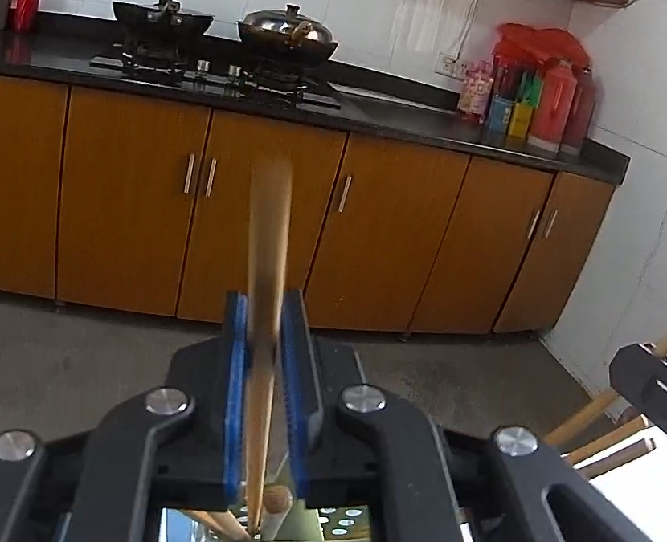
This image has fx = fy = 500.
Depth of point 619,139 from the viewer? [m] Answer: Approximately 1.698 m
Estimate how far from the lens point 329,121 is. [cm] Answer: Approximately 127.6 cm
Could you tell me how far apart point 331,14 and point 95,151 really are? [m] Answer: Approximately 1.023 m
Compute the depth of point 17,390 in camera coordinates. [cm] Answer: Approximately 105.9 cm
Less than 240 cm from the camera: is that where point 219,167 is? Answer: Yes
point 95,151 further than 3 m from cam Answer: No
